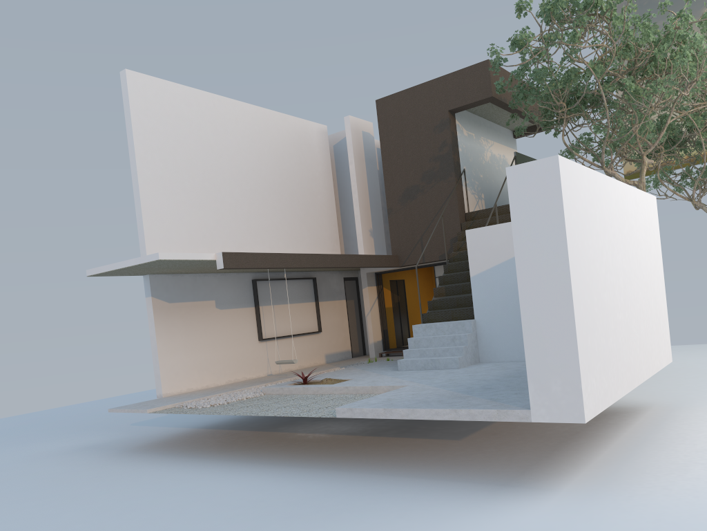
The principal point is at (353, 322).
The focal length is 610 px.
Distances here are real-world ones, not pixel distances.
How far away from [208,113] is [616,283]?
8.80 metres

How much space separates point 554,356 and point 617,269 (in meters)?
1.81

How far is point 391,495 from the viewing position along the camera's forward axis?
6.00 metres

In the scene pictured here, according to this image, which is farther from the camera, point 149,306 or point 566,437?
point 149,306

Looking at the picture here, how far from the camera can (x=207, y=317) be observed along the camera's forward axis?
11700 millimetres

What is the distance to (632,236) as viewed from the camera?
733 centimetres

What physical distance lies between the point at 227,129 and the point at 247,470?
25.1 feet

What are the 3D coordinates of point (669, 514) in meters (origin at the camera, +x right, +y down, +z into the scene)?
(2.47, 1.49, 4.76)

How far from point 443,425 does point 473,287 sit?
8.20 feet

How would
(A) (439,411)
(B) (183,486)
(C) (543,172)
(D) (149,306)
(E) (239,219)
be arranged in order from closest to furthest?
(C) (543,172) → (A) (439,411) → (B) (183,486) → (D) (149,306) → (E) (239,219)

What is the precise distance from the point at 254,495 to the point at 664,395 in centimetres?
678

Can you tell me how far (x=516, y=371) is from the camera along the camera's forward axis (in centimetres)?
857

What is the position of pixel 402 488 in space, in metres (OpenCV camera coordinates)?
(0.49, 1.68, 6.19)

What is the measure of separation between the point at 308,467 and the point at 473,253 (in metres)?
4.76

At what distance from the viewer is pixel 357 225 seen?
14604mm

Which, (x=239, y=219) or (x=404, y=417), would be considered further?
(x=239, y=219)

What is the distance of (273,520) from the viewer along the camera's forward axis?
562 centimetres

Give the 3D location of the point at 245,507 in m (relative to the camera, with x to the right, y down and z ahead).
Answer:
(-1.08, 1.85, 6.11)

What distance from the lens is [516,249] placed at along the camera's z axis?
5605 mm

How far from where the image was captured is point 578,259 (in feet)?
18.2

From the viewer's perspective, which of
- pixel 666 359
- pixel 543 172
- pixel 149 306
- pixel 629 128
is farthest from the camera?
pixel 629 128

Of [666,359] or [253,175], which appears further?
[253,175]

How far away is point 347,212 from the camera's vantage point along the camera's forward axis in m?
15.8
